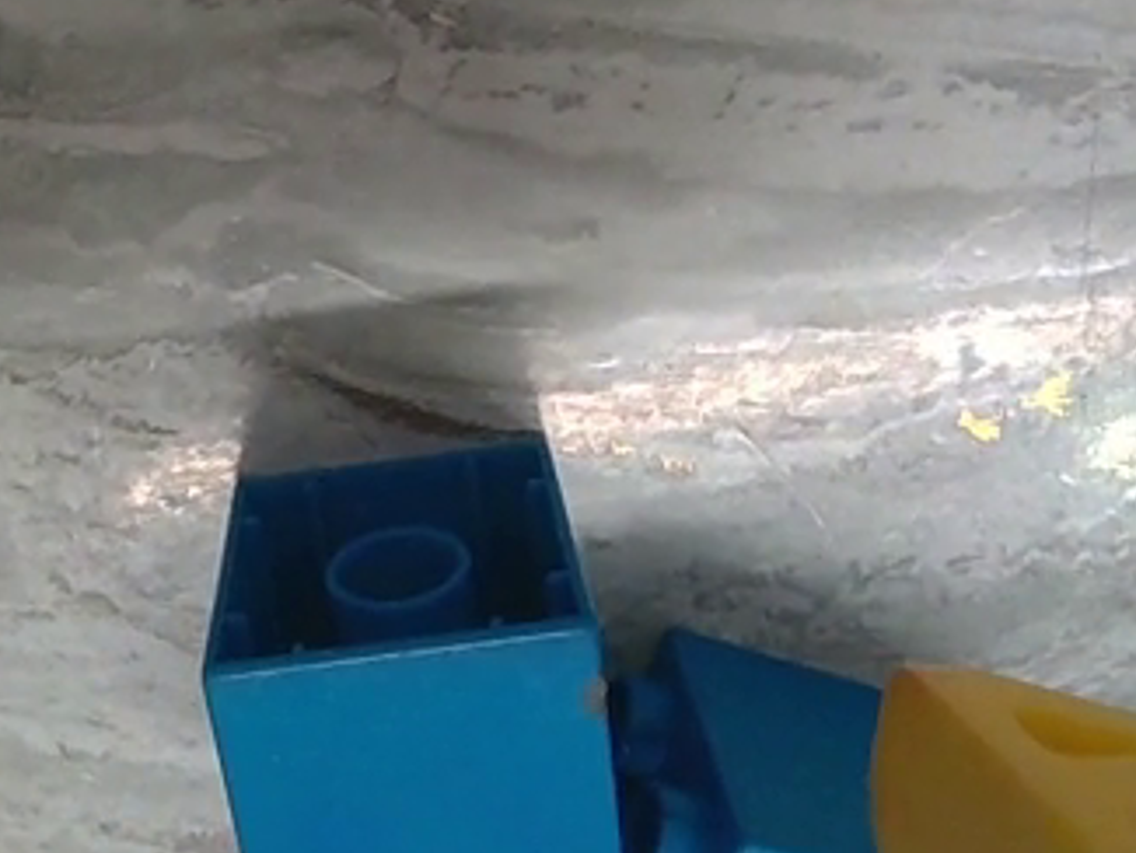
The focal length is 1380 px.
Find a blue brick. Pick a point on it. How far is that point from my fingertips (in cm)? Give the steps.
Where the fingertips would meet: at (410, 748), depth ≈ 9.3 cm
Blue brick: at (407, 756), depth ≈ 11.0 cm
Forward = object depth − fingertip depth = 11.0 − 9.3 = 1.7 cm
Right of the fingertips ≈ 0.0 cm
Down from the fingertips ≈ 0.7 cm
Distance = √(forward² + right² + down²) = √(1.7² + 0.0² + 0.7²) = 1.8 cm
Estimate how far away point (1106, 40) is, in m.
0.125
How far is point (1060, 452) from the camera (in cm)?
13.8
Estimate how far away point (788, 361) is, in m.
0.134
